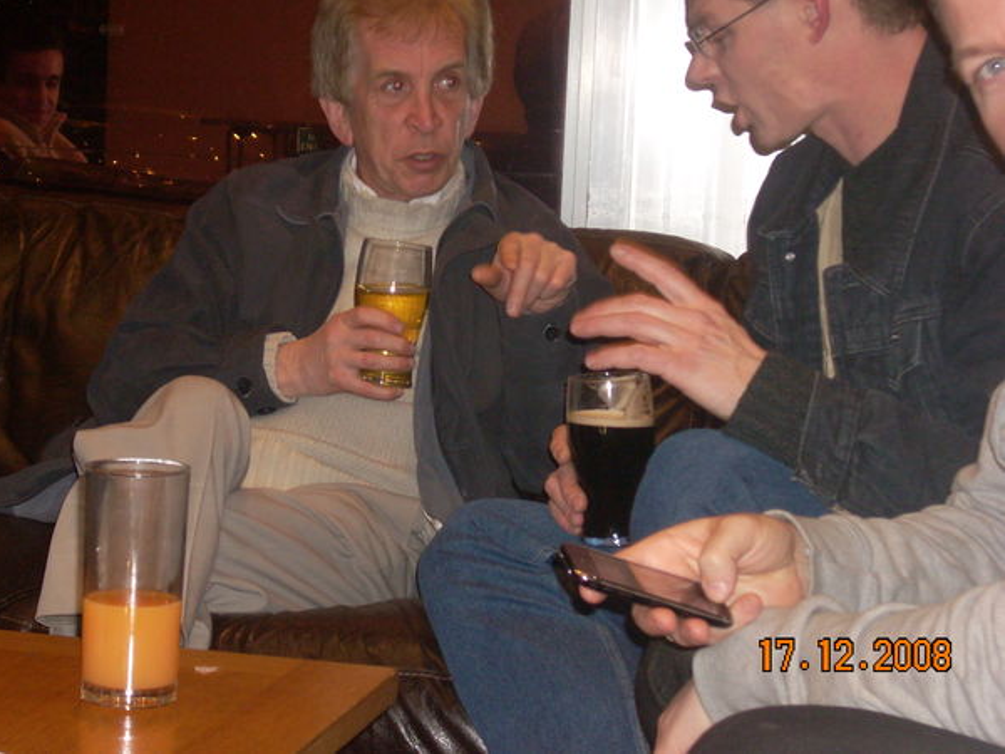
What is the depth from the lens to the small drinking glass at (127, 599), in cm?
186.8
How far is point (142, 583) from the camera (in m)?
1.834
